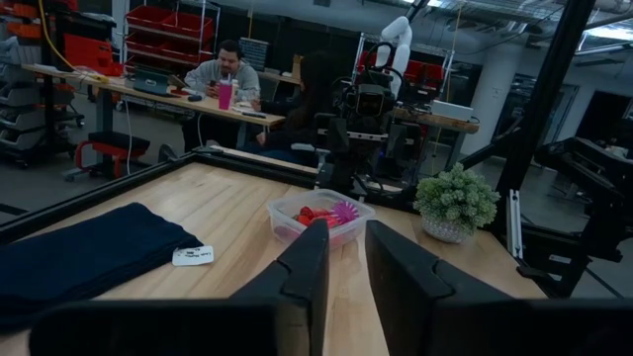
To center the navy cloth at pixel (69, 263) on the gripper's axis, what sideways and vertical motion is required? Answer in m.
left: 0.283, down: 0.148
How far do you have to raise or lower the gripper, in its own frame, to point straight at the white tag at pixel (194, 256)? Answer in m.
down: 0.183
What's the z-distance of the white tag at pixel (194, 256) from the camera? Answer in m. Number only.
0.423
